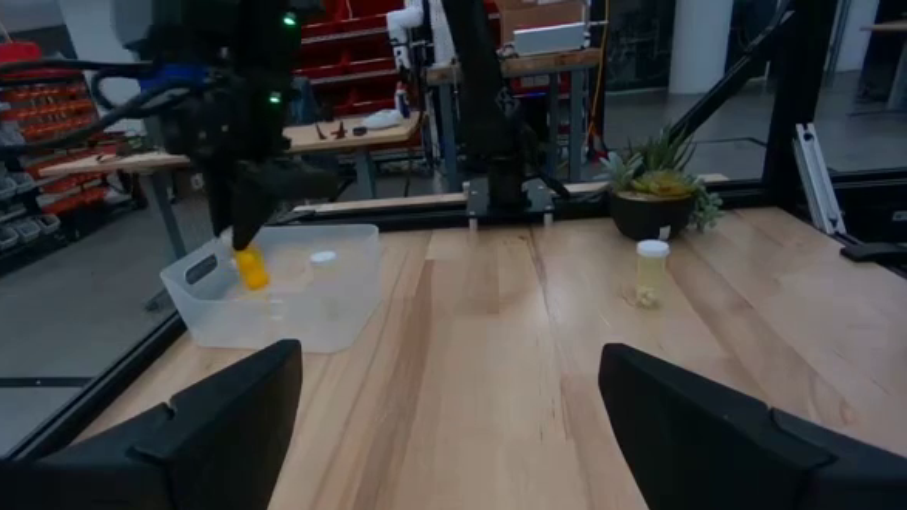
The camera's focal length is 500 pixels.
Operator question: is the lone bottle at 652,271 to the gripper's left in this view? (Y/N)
N.

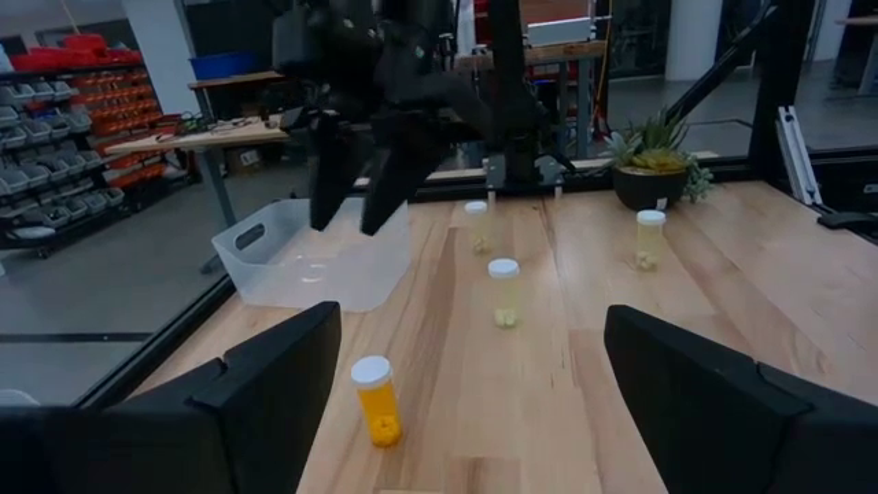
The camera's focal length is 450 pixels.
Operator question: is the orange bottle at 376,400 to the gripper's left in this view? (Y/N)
Y.

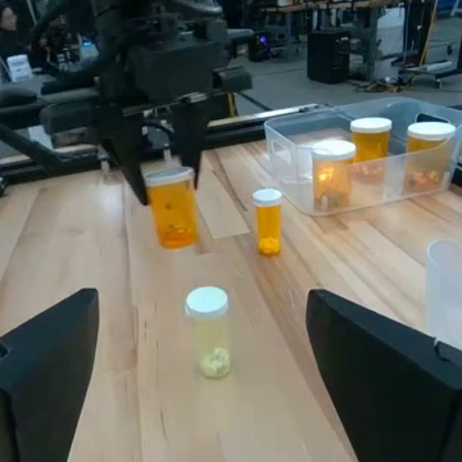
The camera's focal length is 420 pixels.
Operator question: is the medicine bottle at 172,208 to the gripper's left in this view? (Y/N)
Y.

